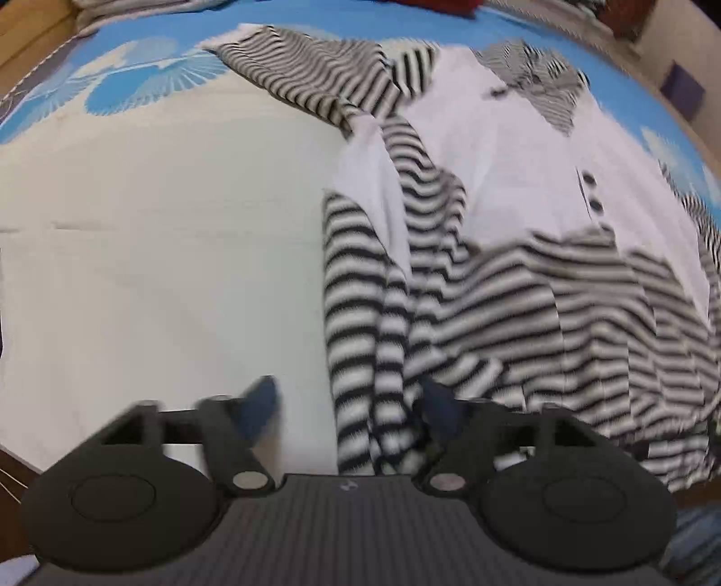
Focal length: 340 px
Q1. Which of the surface at <284, 68> and the surface at <563, 550> is at the front, depth-wise?
A1. The surface at <563, 550>.

Q2. Estimate the distance from the camera to the surface at <303, 142>.
A2. 0.292 meters.

Q3. hey which is further back, the surface at <161, 244> or the surface at <132, 503>
A3. The surface at <161, 244>.

Q4. Find the distance between the surface at <446, 34> and the camera.
A4. 0.510 meters.

